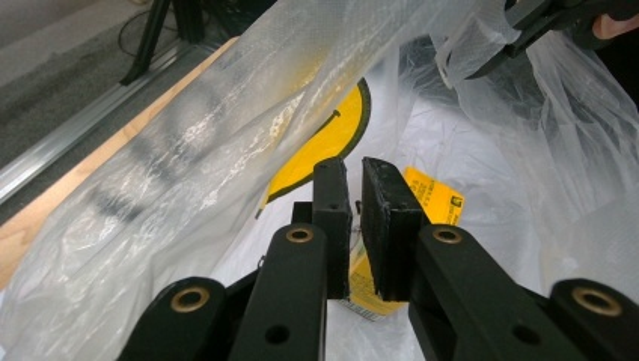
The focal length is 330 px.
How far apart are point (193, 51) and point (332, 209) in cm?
156.2

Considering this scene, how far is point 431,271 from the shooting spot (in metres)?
0.064

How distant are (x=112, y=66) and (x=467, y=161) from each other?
4.653 feet

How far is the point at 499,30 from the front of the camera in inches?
5.43

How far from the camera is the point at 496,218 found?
0.345 metres

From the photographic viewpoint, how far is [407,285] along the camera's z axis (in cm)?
8.3

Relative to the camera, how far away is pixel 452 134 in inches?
15.52

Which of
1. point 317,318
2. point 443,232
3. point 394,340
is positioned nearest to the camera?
point 317,318

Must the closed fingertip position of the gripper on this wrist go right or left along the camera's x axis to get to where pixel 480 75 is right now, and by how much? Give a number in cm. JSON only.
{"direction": "right", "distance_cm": 6.7}

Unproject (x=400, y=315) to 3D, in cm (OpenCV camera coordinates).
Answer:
(6.4, 10.7, 25.8)

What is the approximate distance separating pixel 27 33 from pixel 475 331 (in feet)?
6.060

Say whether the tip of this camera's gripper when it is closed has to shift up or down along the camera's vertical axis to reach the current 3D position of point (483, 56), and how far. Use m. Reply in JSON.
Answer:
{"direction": "up", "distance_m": 0.057}

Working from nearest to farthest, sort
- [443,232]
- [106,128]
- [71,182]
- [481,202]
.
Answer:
[443,232] < [71,182] < [481,202] < [106,128]

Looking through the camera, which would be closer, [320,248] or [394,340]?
[320,248]

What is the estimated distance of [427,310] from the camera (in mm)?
72

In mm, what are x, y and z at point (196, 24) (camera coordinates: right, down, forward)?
(-550, -700, 1455)

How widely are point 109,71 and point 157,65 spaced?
0.581 feet

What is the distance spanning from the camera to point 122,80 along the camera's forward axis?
1.250 metres

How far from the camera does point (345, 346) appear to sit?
0.785 feet

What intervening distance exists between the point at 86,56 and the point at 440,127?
57.87 inches

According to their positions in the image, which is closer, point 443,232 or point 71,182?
point 443,232

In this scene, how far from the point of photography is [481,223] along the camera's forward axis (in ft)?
1.120

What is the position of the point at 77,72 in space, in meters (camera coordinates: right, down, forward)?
(-0.928, -0.415, 1.244)

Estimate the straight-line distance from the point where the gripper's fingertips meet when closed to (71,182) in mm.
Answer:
301

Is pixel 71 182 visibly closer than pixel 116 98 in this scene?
Yes

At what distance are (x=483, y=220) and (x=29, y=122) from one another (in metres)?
1.391

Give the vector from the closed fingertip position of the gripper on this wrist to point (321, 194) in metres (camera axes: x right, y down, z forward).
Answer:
(-0.009, 0.002, -0.021)
